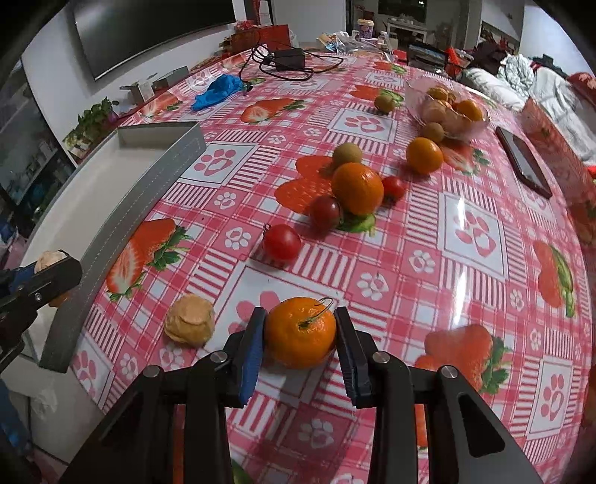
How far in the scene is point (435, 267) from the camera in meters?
0.138

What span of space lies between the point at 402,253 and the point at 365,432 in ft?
0.378

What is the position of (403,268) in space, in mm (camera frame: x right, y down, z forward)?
(67, 10, 140)

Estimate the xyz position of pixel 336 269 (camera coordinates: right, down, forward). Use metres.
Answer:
(0.023, 0.010, 0.143)

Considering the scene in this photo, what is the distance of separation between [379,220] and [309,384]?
0.395 feet

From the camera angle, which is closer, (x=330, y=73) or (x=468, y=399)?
(x=468, y=399)

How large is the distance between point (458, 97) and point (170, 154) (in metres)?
0.384

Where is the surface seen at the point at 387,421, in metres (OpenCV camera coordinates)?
(0.024, 0.046, 0.047)

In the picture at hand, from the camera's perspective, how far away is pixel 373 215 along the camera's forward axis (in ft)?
0.536

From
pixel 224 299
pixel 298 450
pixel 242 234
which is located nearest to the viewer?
pixel 298 450

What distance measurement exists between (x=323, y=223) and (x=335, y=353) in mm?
81

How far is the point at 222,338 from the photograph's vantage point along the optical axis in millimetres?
125

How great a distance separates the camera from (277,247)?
0.445 ft

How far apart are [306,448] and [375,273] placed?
11.3 cm

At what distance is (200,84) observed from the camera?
361 mm

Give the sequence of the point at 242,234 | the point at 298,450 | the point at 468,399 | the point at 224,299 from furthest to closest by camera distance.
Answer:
the point at 242,234
the point at 224,299
the point at 298,450
the point at 468,399

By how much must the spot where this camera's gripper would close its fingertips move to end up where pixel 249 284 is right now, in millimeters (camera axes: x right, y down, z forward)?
(-34, -18, 13)

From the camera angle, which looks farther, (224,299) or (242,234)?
(242,234)

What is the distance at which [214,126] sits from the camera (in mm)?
255

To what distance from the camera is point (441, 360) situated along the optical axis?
0.353 feet

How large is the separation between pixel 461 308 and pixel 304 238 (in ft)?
0.390

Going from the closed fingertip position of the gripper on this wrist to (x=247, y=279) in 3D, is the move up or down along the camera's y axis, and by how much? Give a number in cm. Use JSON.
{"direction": "up", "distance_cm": 2.0}

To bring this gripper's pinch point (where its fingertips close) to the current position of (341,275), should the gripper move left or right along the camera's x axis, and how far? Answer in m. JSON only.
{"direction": "right", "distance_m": 0.024}

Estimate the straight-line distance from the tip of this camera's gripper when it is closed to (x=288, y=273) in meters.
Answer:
0.030

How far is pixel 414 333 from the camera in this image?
0.387 ft

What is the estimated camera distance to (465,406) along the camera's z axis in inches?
1.89

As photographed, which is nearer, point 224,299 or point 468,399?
point 468,399
